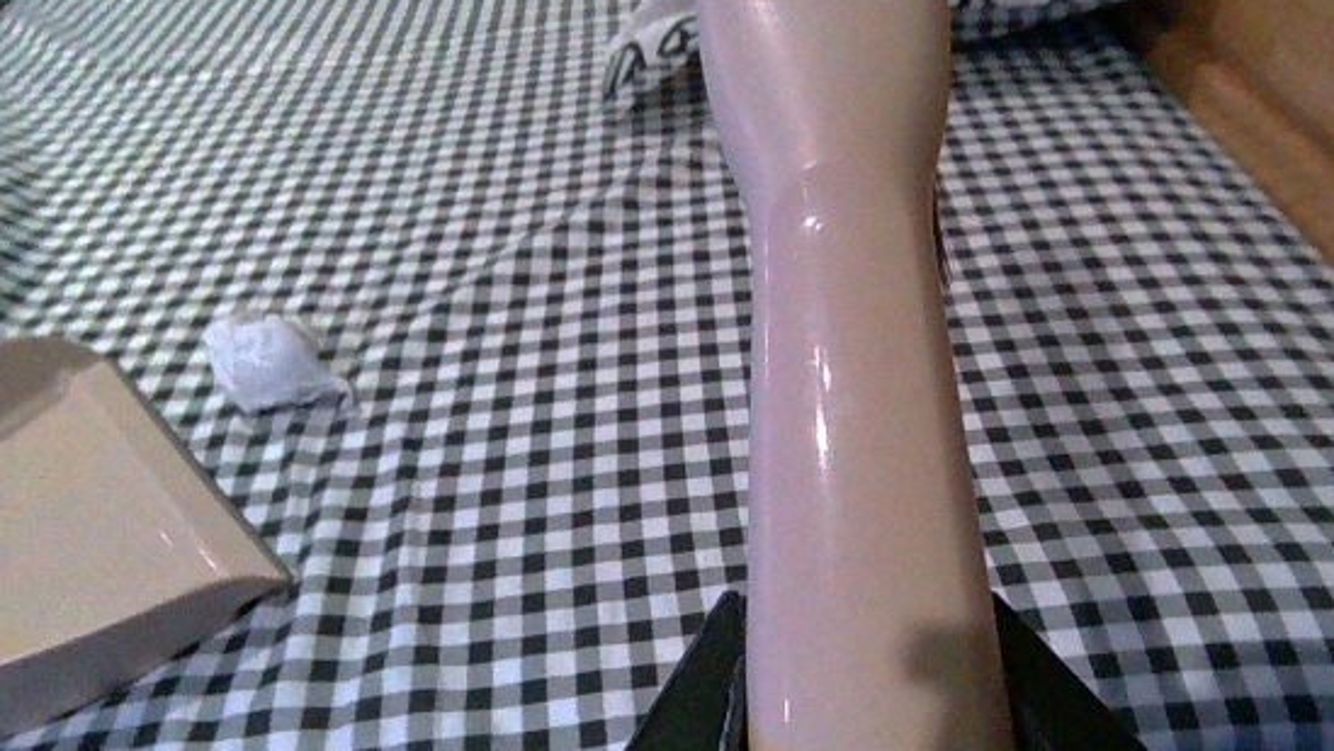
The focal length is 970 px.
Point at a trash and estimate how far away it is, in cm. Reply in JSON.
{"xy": [270, 360], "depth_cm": 49.7}
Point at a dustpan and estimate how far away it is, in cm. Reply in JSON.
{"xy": [86, 523], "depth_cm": 46.3}
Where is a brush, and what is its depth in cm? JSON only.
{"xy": [839, 305], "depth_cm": 10.0}
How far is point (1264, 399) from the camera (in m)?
0.46
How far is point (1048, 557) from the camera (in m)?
0.41
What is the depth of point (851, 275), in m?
0.10
